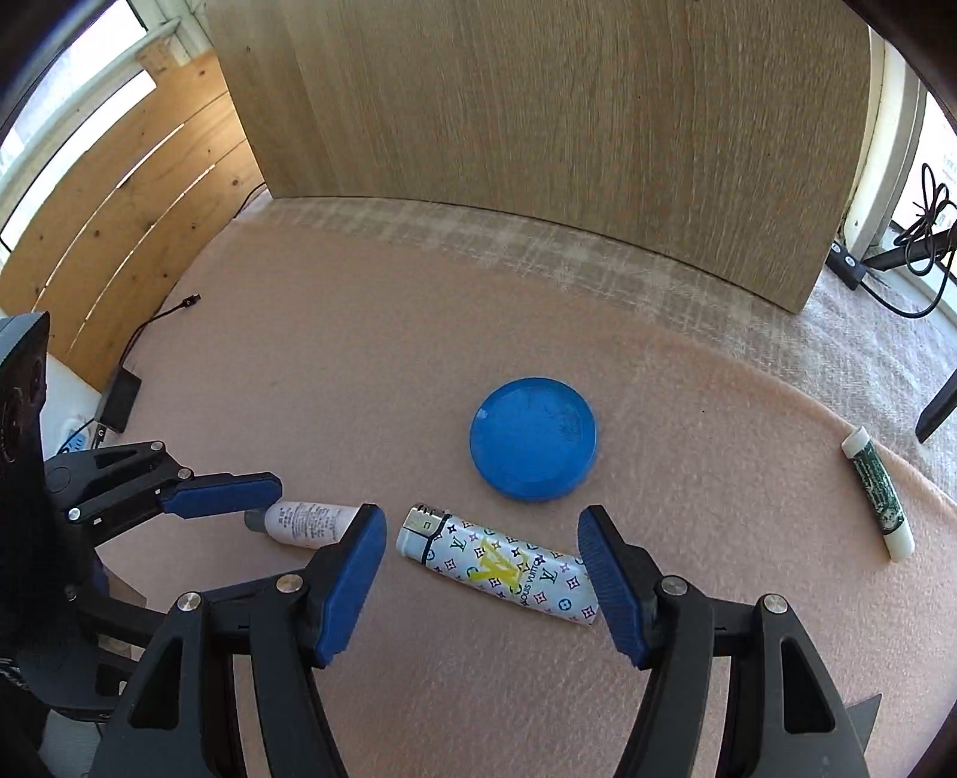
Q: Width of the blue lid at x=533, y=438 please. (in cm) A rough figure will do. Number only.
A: 5
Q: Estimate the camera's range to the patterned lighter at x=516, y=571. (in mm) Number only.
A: 123
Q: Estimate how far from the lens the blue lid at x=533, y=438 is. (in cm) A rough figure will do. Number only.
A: 14
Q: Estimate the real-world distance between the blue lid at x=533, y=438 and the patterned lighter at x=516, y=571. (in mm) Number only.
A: 50
